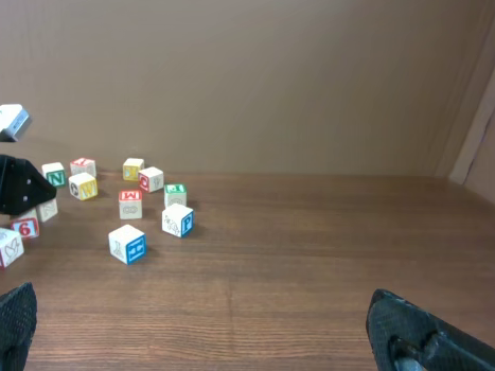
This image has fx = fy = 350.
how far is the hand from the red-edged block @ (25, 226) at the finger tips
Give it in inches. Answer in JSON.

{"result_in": 15.7}

